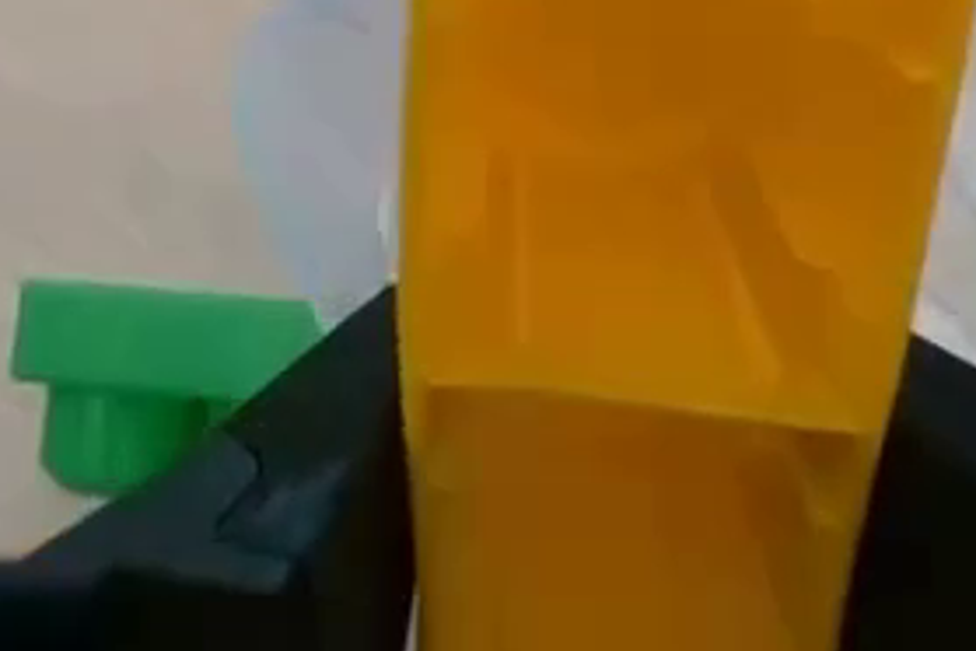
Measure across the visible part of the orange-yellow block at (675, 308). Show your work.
True size ≈ 3.2 cm
Endpoints: (400, 281), (908, 332)
Size in pixels = √((908 − 400)² + (332 − 281)²) = 511 px
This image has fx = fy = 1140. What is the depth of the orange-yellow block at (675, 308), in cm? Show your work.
Depth = focal length × true size ÷ size in pixels = 1140 × 3.2 ÷ 511 = 7.1 cm
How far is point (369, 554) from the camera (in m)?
0.077
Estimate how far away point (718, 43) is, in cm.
6.8
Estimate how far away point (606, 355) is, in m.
0.074
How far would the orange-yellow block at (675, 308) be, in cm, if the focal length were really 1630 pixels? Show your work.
Depth = focal length × true size ÷ size in pixels = 1630 × 3.2 ÷ 511 = 10.2 cm
